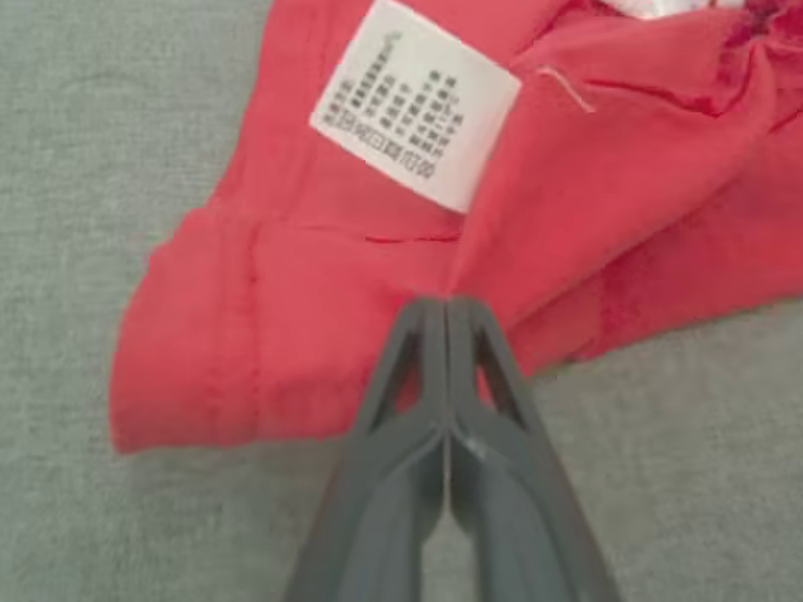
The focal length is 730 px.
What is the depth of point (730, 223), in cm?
19.1
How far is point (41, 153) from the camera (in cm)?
17.8
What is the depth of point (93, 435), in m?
0.141
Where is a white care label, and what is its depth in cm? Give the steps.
Position in the image: (414, 101)
Opposite edges: (380, 171), (458, 41)
Apparent size = √((458 − 380)² + (171 − 41)²) = 152 px
Actual size ≈ 2.8 cm
Distance = focal length × actual size ÷ apparent size = 730 × 2.8 ÷ 152 = 13.4 cm
